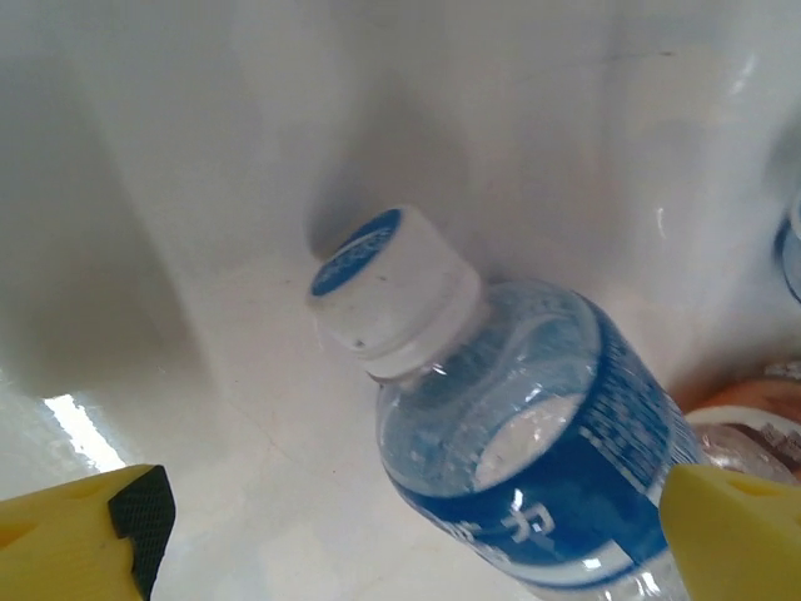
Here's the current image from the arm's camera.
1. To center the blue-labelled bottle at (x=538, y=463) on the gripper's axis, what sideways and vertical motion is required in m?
Correction is 0.024 metres to the right and 0.006 metres up.
